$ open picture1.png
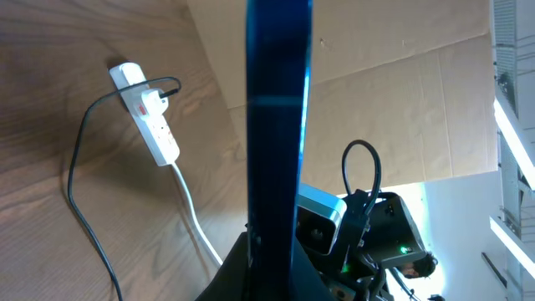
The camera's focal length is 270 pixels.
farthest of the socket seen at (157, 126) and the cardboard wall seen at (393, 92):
The cardboard wall.
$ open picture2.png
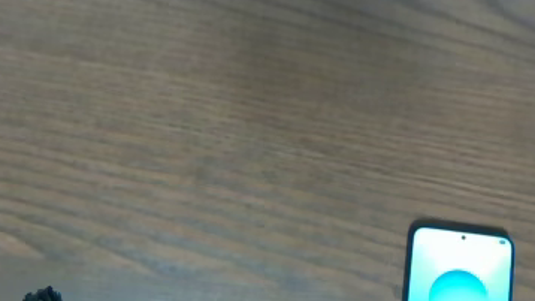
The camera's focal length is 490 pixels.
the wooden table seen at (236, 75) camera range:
36.1 centimeters.
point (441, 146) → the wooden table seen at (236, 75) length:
16.1 centimeters.
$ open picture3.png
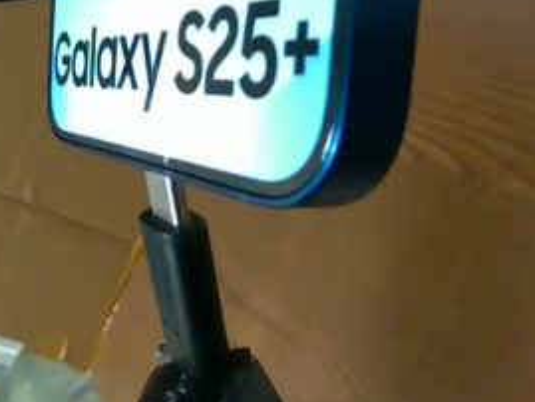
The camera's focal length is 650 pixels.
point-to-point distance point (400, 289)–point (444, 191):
7.9 centimeters.
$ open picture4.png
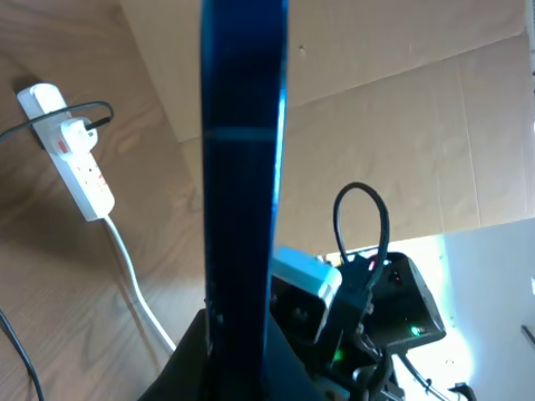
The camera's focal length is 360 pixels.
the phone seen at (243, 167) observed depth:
5.0 centimeters.
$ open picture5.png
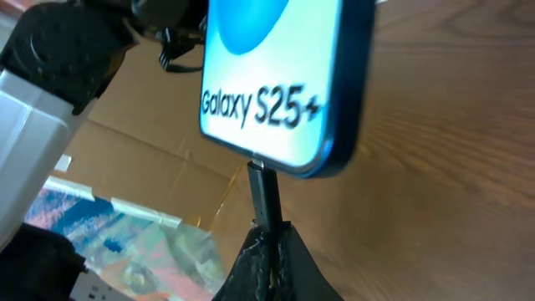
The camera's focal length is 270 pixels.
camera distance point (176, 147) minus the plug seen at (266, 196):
77.1 centimeters.
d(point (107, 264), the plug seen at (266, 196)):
104.2 centimeters.
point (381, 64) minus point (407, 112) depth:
10.7 centimeters.
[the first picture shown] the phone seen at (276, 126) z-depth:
5.0 centimeters.
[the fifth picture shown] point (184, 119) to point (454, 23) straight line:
70.1 centimeters.
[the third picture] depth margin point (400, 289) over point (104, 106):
41.0 centimeters.
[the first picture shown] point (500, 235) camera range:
363.2 centimeters.
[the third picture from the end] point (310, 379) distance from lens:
53.9 centimeters.
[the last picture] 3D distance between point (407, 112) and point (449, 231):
20.3 centimeters.
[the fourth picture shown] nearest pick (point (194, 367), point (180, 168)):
Point (194, 367).
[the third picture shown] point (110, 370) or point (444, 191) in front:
Point (444, 191).
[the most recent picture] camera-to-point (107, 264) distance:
90.6 centimeters.
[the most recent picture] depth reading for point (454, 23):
43.7 centimeters.
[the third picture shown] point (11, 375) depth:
93.6 centimeters.
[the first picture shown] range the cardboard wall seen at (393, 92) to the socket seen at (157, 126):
66.3 centimeters.
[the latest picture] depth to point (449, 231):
31.5 centimeters.
